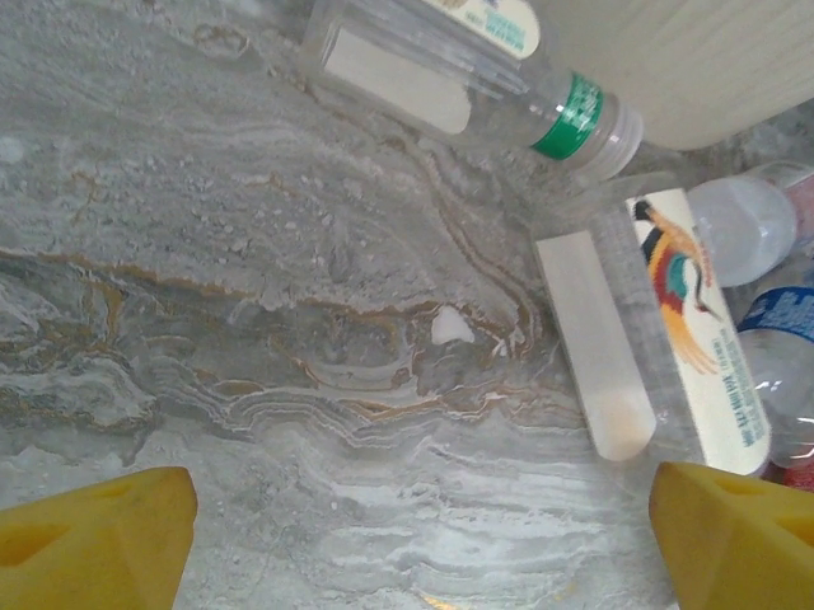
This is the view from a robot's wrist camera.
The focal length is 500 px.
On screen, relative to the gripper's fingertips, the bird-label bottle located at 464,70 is higher.
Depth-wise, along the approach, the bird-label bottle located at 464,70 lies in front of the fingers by 15.6 centimeters.
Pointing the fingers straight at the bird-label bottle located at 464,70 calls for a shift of 1.8 centimeters to the right and 7.1 centimeters up.
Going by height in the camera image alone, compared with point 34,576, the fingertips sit higher.
